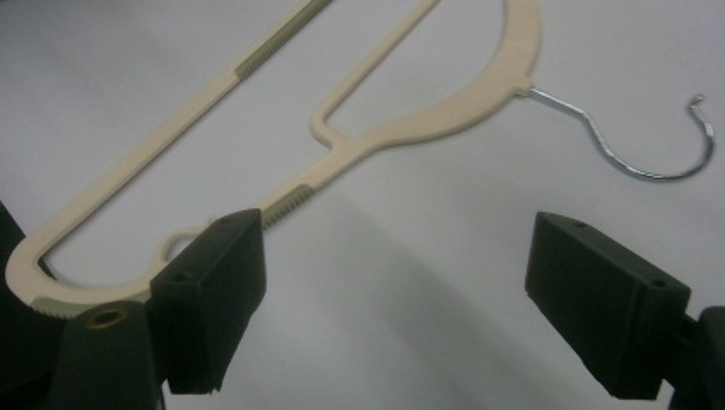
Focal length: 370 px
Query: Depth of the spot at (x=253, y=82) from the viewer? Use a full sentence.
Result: In camera coordinates, the spot at (x=253, y=82) has a depth of 7.5 inches.
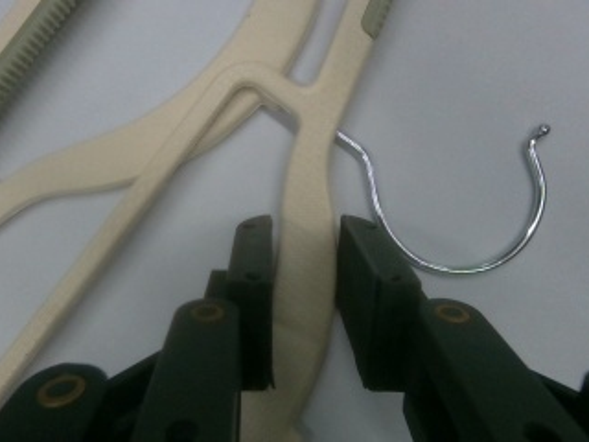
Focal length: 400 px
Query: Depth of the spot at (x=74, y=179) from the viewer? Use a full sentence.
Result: In camera coordinates, the spot at (x=74, y=179) has a depth of 4.2 inches.
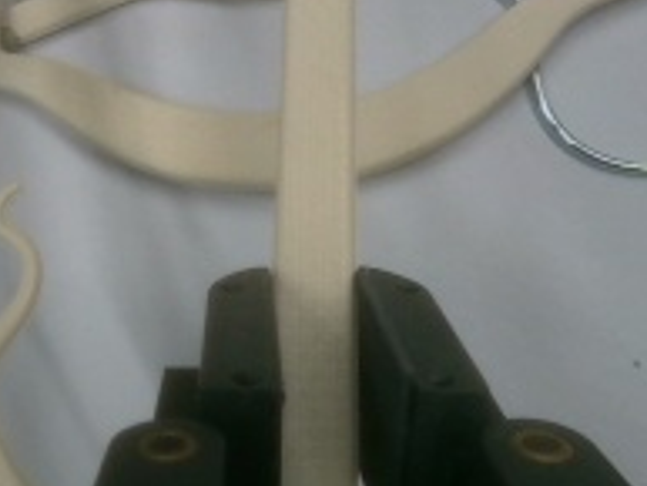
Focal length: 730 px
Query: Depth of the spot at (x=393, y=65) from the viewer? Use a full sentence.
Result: In camera coordinates, the spot at (x=393, y=65) has a depth of 7.0 inches.
